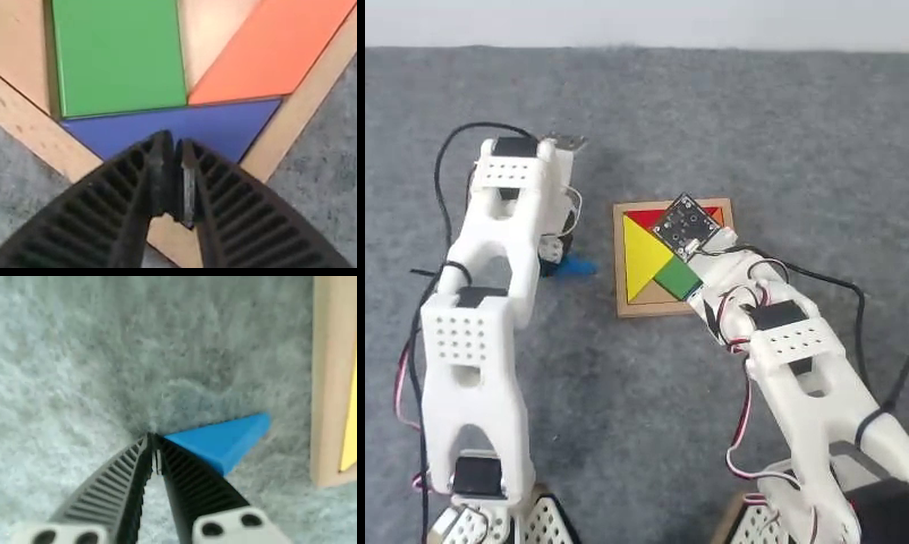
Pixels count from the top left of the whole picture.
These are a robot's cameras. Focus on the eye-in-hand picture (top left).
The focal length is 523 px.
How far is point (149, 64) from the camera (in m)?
0.154
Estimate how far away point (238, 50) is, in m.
0.164
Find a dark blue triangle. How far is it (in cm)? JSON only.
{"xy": [181, 125], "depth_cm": 15.6}
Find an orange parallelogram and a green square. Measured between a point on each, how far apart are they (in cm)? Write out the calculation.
Orange parallelogram: at (279, 36), depth ≈ 16.9 cm
Green square: at (116, 49), depth ≈ 15.1 cm
Offset in the image plane ≈ 5.0 cm
Depth offset = 16.9 − 15.1 = 1.8 cm
Total distance = √(offset in the image plane² + depth offset²) = √(5.0² + 1.8²) = 5.3 cm
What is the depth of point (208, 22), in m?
0.166
